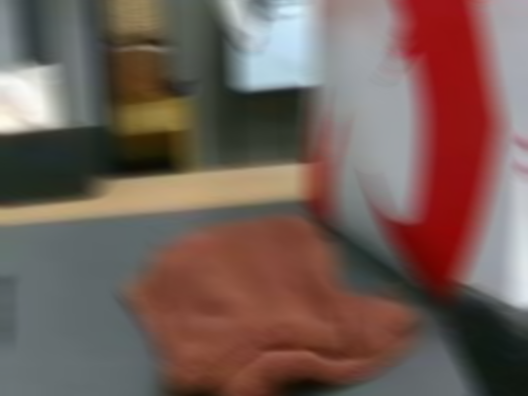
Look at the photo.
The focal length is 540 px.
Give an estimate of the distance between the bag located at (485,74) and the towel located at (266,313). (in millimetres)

145

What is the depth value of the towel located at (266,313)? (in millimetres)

266

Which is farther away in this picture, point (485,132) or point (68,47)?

point (68,47)

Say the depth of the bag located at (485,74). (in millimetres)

298

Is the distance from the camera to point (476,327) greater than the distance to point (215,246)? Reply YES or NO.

NO

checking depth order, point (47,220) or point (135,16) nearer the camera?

point (47,220)

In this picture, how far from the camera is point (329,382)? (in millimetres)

257

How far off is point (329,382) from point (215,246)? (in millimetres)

115

